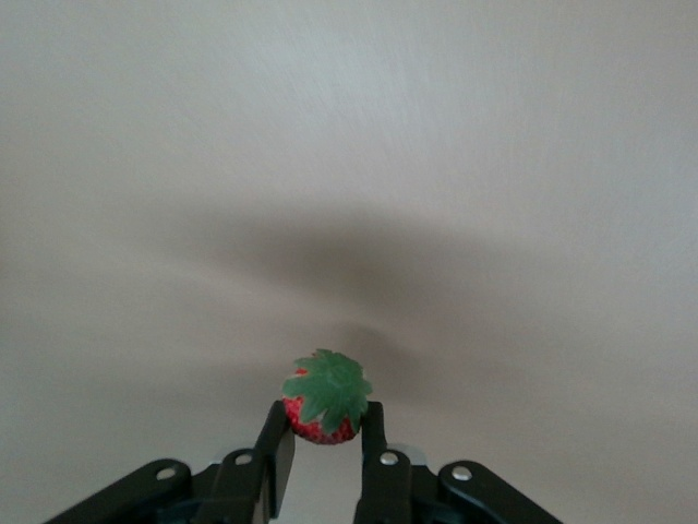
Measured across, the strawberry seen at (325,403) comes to 0.030 meters.
